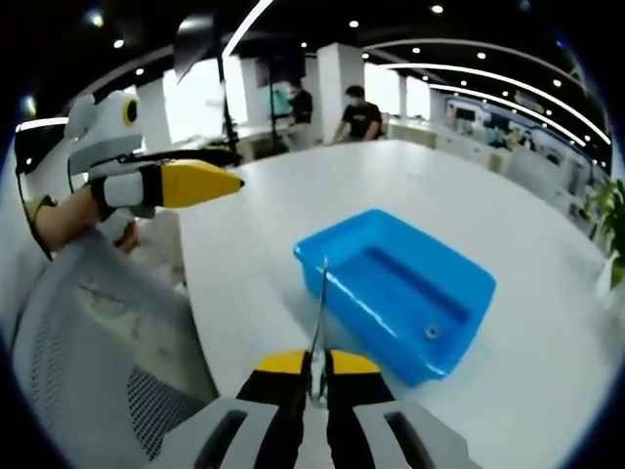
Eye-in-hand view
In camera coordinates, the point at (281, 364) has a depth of 8.2 cm.
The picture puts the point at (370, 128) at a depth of 193.0 cm.
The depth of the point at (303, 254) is 18.6 cm.
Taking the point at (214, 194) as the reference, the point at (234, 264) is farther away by 14.9 cm.
